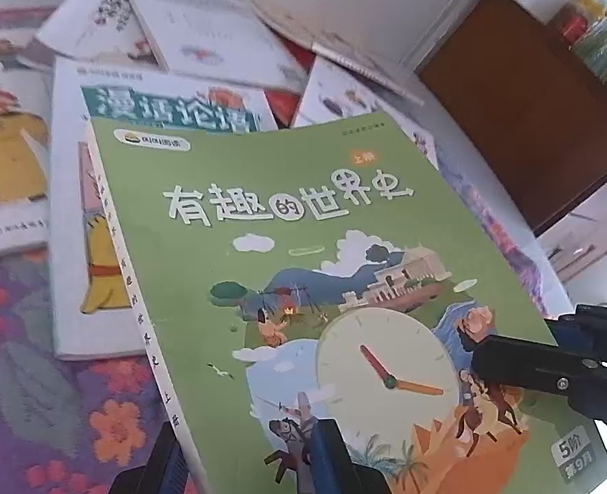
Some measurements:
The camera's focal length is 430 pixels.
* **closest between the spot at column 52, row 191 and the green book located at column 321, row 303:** the green book located at column 321, row 303
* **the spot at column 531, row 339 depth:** 17.2 cm
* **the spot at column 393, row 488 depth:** 12.8 cm
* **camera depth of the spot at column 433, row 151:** 46.8 cm
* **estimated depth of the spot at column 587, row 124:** 50.2 cm
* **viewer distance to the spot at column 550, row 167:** 55.8 cm
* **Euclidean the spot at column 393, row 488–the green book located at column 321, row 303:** 7.2 cm
